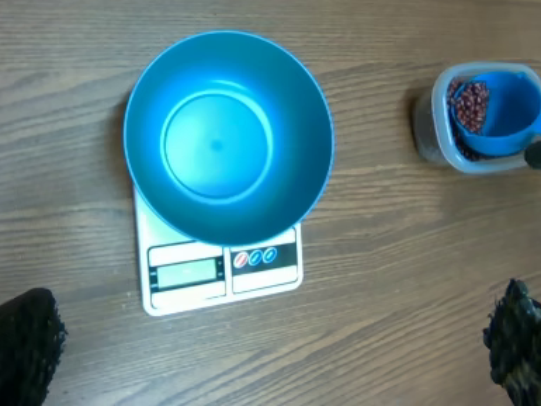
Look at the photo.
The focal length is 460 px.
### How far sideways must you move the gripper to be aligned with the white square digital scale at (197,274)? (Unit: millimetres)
Left: 79 millimetres

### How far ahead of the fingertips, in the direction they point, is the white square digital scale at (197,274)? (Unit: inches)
9.9 inches

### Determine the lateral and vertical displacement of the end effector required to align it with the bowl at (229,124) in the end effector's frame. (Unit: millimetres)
Left: 51 millimetres, down: 88 millimetres

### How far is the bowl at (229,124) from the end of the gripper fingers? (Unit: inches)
13.1 inches

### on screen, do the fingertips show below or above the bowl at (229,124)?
Below

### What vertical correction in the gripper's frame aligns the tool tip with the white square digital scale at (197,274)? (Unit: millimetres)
Down: 206 millimetres

